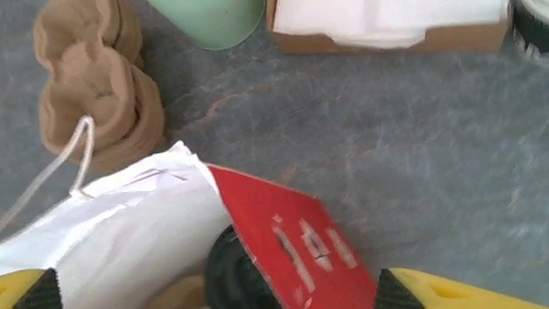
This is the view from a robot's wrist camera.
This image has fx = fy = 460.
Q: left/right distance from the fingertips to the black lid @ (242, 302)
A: 1.9 cm right
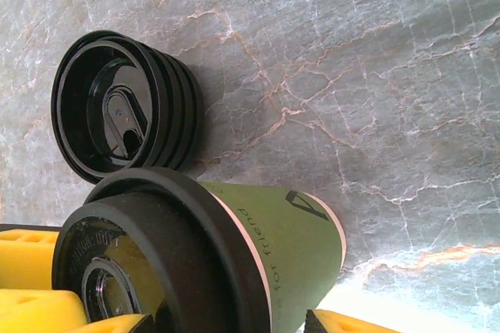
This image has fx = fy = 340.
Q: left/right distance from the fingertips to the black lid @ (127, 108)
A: 6.1 cm left
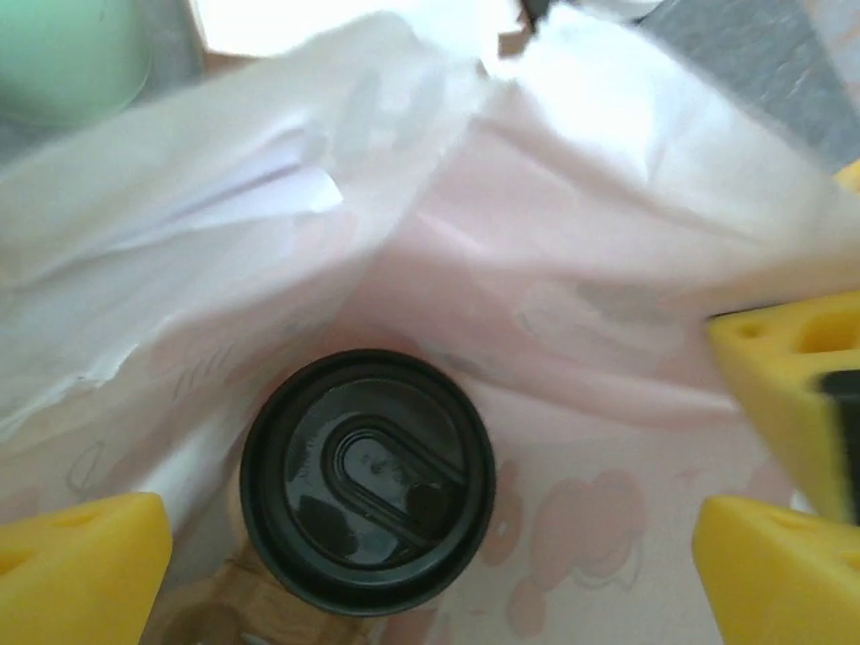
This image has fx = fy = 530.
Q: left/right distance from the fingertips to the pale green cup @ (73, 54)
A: 18.5 cm left
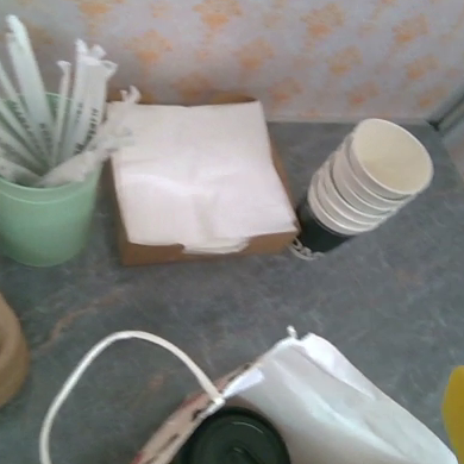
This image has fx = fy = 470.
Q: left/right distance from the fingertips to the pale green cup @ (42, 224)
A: 15.4 cm left
